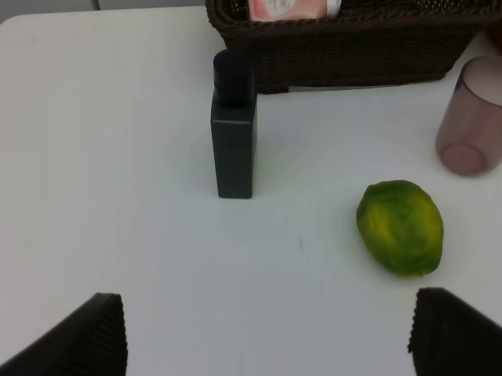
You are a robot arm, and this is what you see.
The dark basket sits 50.2 cm from the camera.
A gripper closing on the bottle needs an opening of about 3.5 cm.
From the lens, the bottle is about 37.2 cm away.
